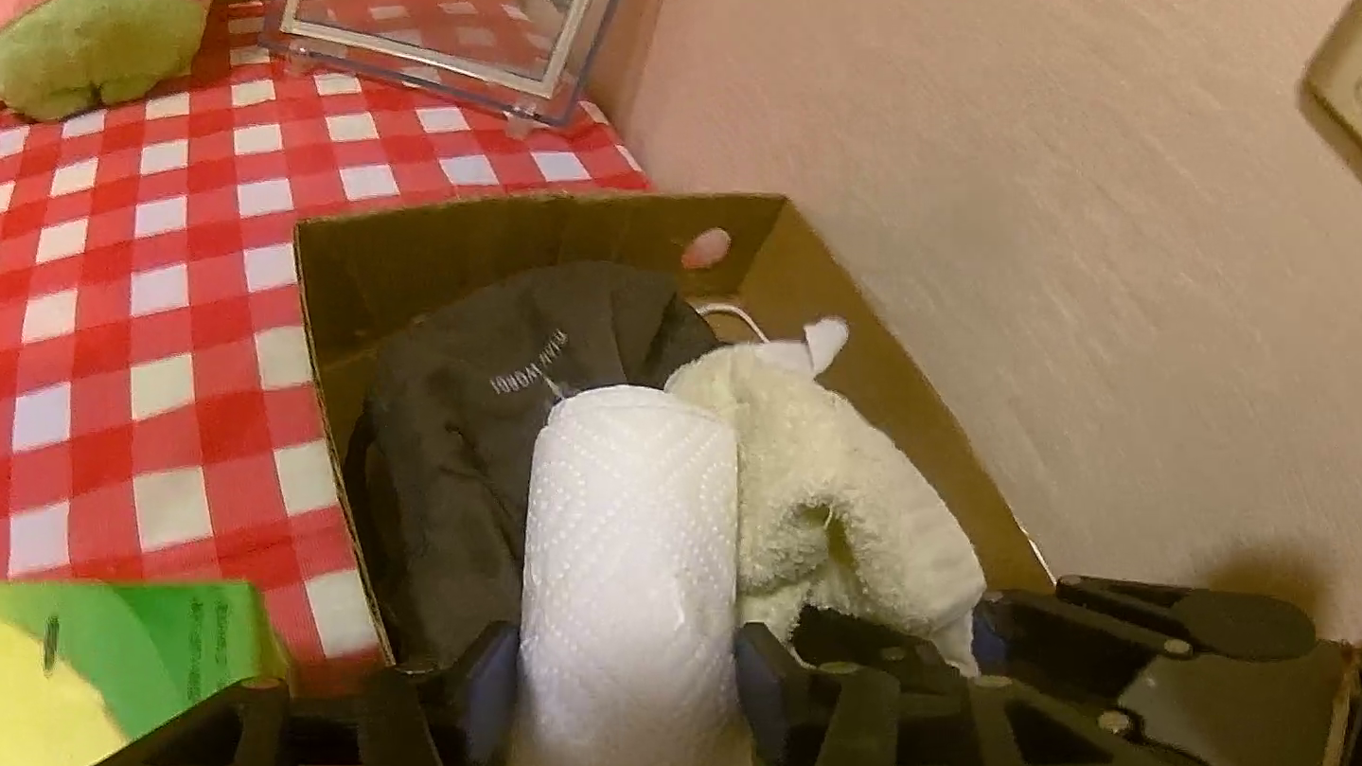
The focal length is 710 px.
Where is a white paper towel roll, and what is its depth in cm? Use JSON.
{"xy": [630, 736], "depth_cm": 12.5}
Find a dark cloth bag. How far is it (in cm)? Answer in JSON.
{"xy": [462, 394], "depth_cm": 20.3}
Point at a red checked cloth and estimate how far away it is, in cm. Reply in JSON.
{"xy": [105, 402], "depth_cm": 21.6}
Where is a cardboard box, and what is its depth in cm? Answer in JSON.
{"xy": [378, 270], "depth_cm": 23.6}
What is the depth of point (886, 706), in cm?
8.4
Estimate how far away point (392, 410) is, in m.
0.198
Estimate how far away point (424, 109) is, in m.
0.371
